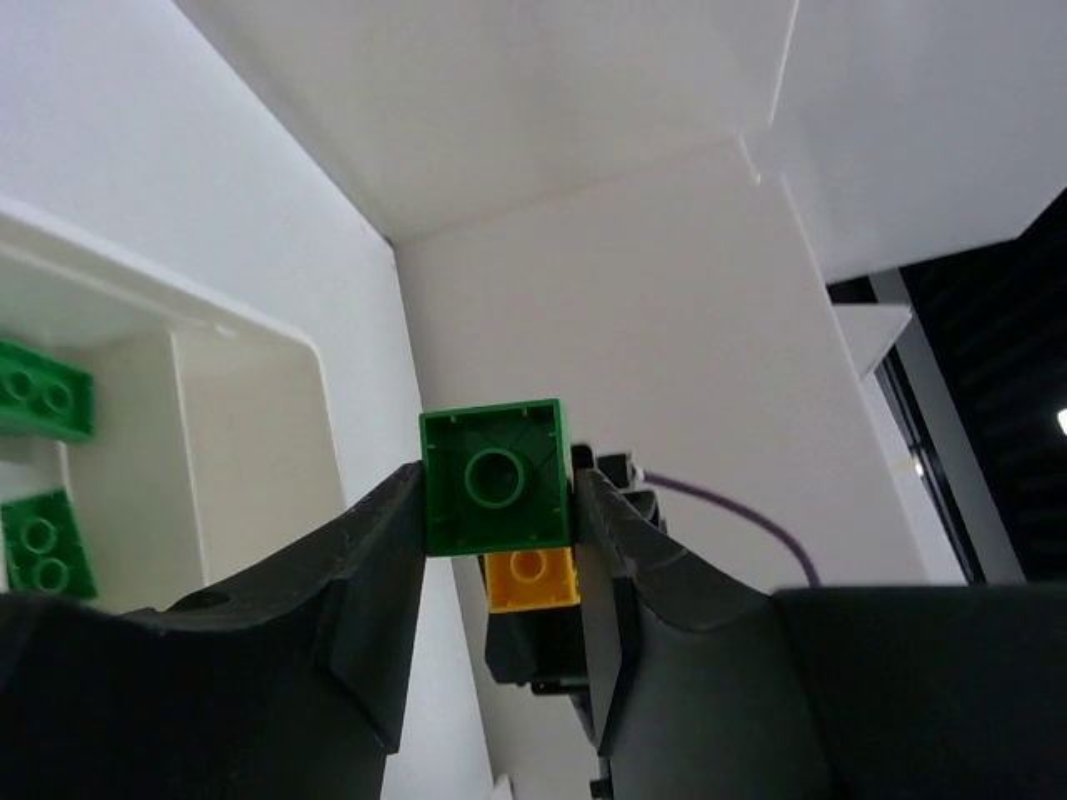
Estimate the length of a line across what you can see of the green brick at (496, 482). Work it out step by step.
True size ≈ 3.2 cm
Edge pixels: (492, 408), (500, 551)
Size in pixels = √((500 - 492)² + (551 - 408)²) = 143 px
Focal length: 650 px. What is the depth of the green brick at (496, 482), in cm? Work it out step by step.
Depth = focal length · true size / size in pixels = 650 · 3.2 / 143 = 14.5 cm
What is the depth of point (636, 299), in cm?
86.6
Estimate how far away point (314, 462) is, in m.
0.352
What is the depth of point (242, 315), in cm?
29.8
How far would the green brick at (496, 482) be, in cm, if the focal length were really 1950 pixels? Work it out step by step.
Depth = focal length · true size / size in pixels = 1950 · 3.2 / 143 = 43.6 cm
